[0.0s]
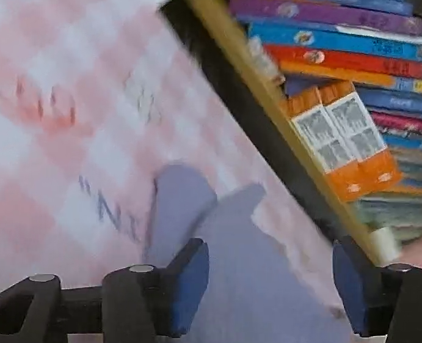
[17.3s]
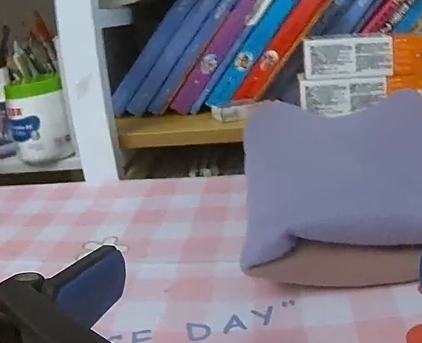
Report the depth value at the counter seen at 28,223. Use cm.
Around 38.3 cm.
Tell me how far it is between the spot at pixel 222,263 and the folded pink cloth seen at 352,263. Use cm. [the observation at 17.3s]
Around 9.1 cm.
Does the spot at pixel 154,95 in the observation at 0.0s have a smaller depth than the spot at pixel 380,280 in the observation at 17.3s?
Nope.
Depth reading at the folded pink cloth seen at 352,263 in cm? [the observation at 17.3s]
Around 23.3 cm.
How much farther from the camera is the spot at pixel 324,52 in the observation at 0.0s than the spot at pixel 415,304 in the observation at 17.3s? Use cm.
28.8 cm.
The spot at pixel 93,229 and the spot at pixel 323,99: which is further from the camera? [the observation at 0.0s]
The spot at pixel 323,99.
